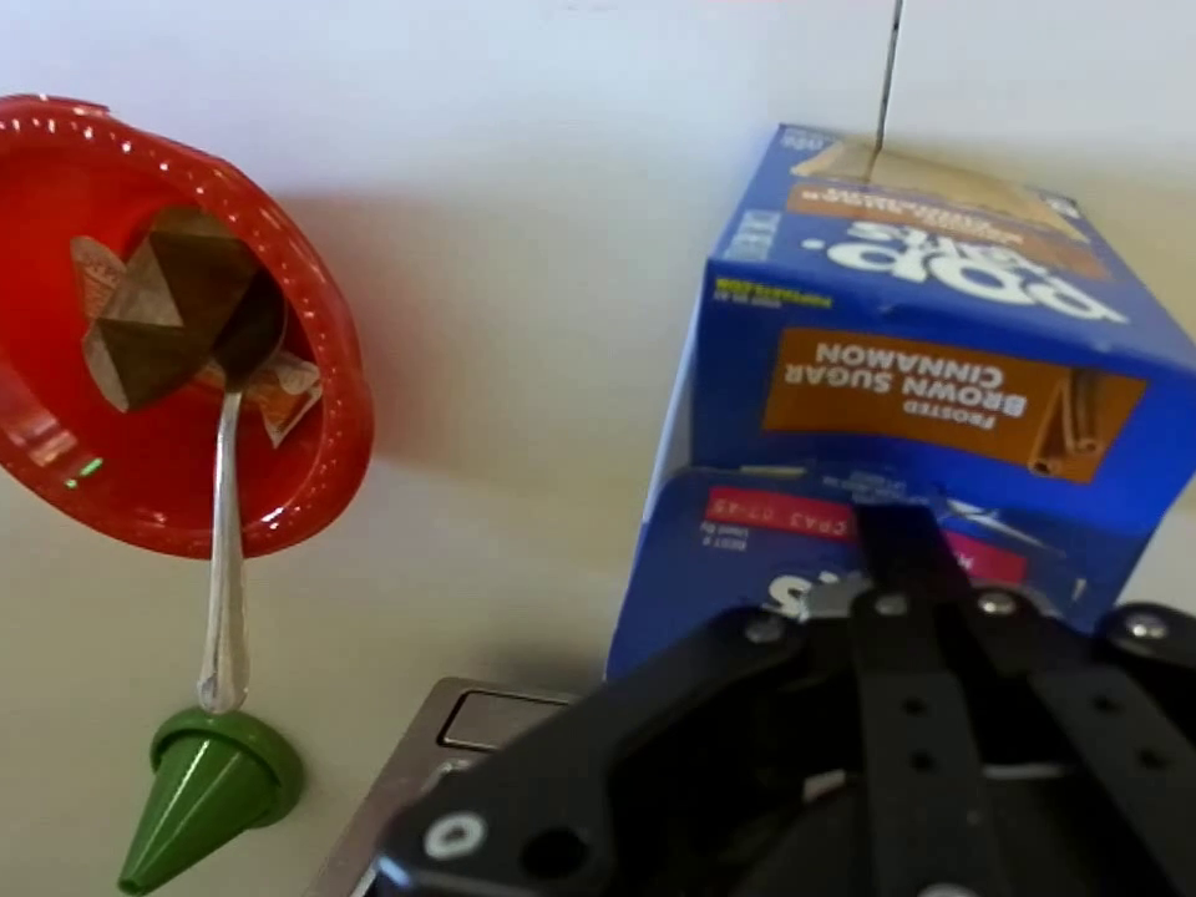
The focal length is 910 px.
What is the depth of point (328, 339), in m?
0.267
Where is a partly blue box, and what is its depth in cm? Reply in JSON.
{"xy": [934, 344], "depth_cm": 14.8}
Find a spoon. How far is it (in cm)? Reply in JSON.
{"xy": [254, 332], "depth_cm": 31.3}
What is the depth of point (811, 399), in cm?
15.4
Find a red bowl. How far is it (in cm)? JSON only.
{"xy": [49, 176], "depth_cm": 27.8}
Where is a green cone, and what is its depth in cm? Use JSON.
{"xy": [226, 789], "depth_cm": 41.2}
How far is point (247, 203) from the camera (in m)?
0.250
